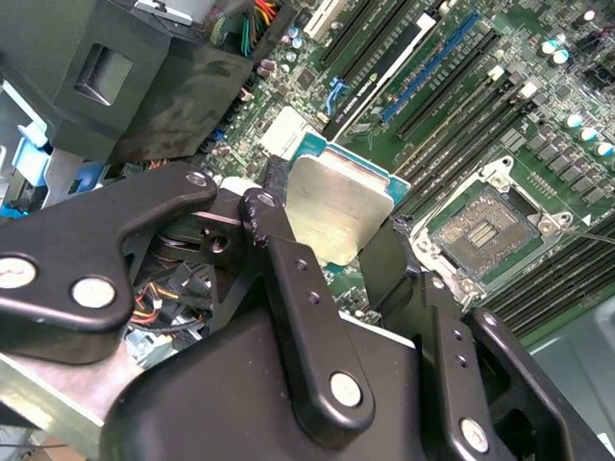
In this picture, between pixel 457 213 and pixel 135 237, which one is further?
pixel 457 213

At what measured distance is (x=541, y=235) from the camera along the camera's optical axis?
0.271 m

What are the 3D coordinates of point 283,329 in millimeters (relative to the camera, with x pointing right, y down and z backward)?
(-4, 19, -72)

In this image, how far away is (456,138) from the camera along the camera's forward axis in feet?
0.901

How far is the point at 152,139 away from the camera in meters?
0.266

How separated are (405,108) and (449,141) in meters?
0.041

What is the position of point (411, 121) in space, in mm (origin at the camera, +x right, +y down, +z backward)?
(79, -80, -283)

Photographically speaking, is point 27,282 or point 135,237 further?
point 135,237

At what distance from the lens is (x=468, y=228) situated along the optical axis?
28.7 cm

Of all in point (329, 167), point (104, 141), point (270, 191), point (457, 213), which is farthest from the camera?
point (457, 213)

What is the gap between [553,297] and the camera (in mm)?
278

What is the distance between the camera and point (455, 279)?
0.976 ft

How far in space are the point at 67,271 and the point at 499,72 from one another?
0.279m

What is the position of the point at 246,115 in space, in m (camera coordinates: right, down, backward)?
(-0.052, -0.099, -0.332)

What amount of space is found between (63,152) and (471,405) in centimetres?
26.9

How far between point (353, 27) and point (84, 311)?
28.1cm

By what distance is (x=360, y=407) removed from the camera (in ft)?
0.198

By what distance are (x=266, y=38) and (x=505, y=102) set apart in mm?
179

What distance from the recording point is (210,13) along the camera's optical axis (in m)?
0.247

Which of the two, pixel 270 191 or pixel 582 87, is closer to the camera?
pixel 270 191

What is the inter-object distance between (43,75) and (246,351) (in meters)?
0.218

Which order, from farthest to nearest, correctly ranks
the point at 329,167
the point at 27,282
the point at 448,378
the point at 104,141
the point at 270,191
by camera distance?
1. the point at 104,141
2. the point at 329,167
3. the point at 270,191
4. the point at 448,378
5. the point at 27,282

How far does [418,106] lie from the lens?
0.279 metres
